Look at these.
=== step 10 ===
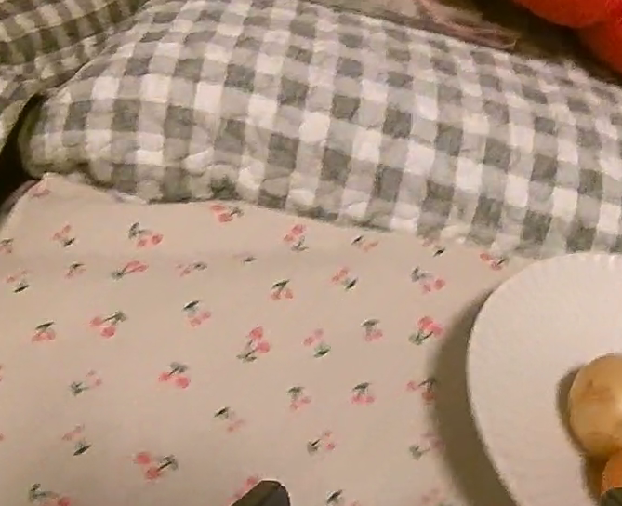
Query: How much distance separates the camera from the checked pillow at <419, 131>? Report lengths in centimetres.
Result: 38.0 cm
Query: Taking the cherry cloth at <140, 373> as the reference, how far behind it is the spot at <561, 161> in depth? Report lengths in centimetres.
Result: 9.2 cm
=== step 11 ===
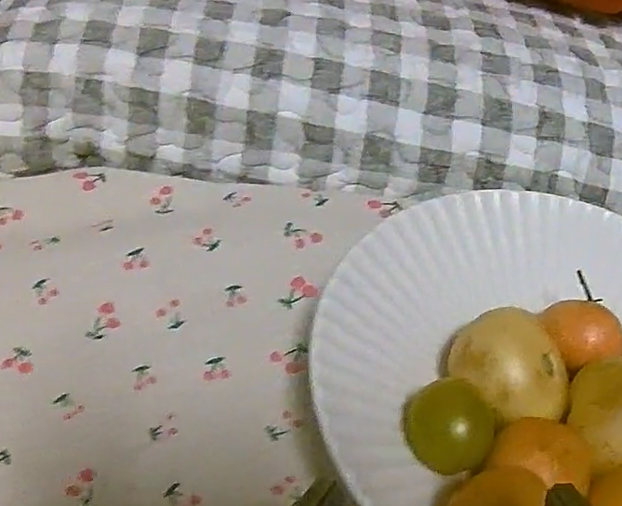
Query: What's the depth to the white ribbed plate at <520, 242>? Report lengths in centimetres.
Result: 29.9 cm
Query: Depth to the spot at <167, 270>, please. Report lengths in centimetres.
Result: 30.2 cm
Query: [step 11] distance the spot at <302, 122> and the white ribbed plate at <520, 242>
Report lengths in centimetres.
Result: 12.2 cm
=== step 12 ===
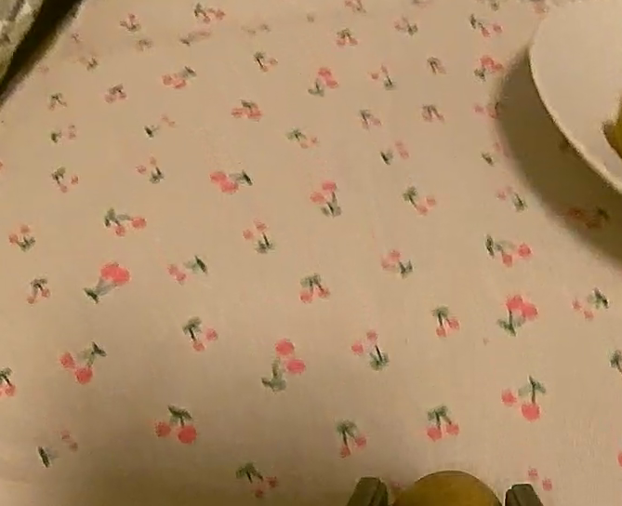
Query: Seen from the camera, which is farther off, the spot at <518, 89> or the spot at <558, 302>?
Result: the spot at <518, 89>
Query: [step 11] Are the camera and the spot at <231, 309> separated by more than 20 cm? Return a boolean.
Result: true
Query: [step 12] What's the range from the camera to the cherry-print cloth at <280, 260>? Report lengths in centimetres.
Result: 25.6 cm
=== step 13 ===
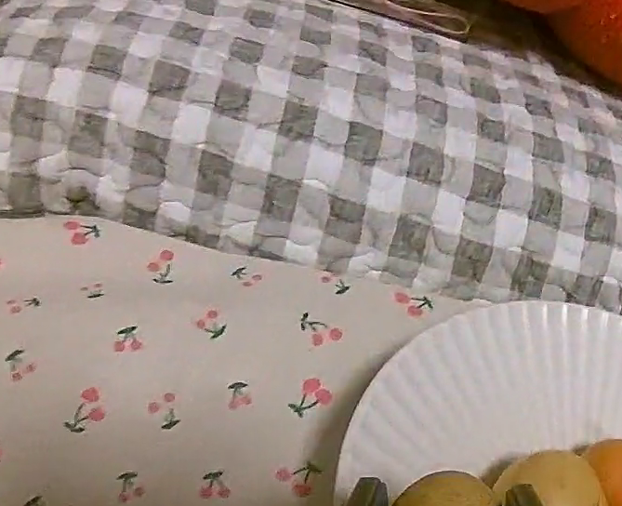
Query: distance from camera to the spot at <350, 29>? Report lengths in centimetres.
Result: 35.8 cm
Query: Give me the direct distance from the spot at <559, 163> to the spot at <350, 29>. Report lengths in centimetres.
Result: 13.1 cm
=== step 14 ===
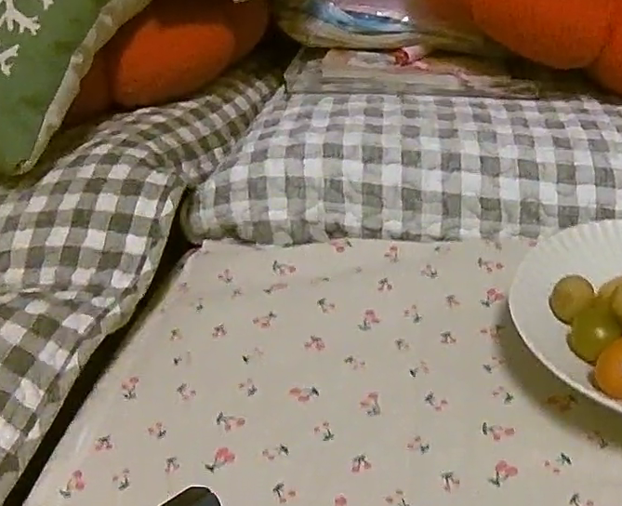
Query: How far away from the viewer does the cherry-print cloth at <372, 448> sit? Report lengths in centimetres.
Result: 35.8 cm
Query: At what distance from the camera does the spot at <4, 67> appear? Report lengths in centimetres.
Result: 51.8 cm
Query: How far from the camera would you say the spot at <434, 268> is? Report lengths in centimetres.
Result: 48.2 cm
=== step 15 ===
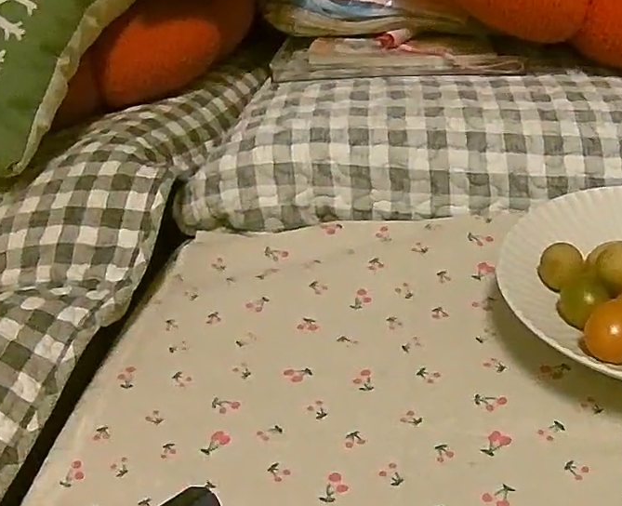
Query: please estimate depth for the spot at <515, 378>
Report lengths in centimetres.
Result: 37.2 cm
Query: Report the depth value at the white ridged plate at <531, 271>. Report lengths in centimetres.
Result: 39.9 cm
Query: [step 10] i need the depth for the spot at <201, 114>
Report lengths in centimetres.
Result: 36.6 cm
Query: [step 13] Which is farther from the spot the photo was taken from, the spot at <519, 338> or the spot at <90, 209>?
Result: the spot at <90, 209>
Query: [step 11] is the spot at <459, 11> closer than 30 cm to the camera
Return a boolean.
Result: false
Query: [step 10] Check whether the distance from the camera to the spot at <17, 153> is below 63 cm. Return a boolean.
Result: true
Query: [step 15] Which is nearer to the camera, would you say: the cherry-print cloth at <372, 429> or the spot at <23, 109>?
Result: the cherry-print cloth at <372, 429>
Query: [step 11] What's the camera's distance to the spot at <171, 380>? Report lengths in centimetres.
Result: 26.7 cm
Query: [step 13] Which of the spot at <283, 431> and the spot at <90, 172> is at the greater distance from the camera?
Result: the spot at <90, 172>
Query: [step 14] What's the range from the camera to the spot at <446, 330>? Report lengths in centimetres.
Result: 43.5 cm
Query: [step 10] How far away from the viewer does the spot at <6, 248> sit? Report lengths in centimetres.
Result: 34.0 cm
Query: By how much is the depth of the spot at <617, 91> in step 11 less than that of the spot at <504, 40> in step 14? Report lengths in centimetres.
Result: 21.7 cm
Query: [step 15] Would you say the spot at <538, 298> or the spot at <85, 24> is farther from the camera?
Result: the spot at <85, 24>
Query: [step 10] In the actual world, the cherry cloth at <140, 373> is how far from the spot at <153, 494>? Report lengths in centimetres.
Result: 5.9 cm
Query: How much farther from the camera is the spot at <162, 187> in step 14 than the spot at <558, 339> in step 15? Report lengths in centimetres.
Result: 16.9 cm
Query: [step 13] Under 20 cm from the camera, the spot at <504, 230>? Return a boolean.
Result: false
